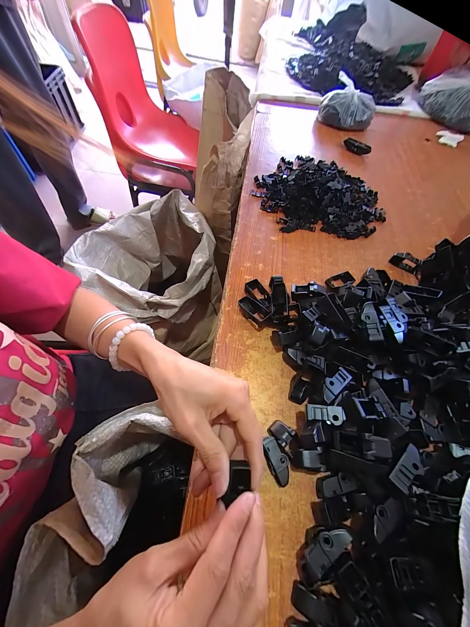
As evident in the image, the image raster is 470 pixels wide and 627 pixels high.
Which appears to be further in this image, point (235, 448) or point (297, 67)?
point (297, 67)

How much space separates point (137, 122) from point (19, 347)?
101.5cm

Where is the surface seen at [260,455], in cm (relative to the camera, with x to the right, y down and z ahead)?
(2.0, 11.1, 18.0)

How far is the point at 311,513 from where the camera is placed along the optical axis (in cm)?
23.4

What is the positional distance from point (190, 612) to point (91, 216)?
53.35 inches

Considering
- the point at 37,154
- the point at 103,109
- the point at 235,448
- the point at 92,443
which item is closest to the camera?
the point at 235,448

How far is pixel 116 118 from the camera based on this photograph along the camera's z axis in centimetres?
80.5

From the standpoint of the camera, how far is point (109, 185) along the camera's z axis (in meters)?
1.39

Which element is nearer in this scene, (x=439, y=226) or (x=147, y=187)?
(x=439, y=226)

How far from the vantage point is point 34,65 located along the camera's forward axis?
0.66 metres

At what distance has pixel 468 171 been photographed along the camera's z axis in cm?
58.3

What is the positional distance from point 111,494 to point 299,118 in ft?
3.09

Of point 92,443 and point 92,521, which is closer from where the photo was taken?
point 92,521

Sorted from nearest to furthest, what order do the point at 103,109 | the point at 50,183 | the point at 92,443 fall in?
the point at 92,443, the point at 103,109, the point at 50,183

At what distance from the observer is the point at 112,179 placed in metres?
1.37

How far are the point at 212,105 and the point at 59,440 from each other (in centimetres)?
87.3

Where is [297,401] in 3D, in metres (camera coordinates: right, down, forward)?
(0.077, 0.109, 0.285)

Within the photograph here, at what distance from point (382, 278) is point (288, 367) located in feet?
0.74

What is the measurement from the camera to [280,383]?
0.30 m

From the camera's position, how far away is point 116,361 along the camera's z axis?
24.7 cm

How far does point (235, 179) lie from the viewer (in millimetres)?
533

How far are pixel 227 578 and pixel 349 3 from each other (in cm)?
164.1

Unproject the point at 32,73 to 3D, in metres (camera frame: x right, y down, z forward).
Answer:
(-0.577, -0.686, 0.657)
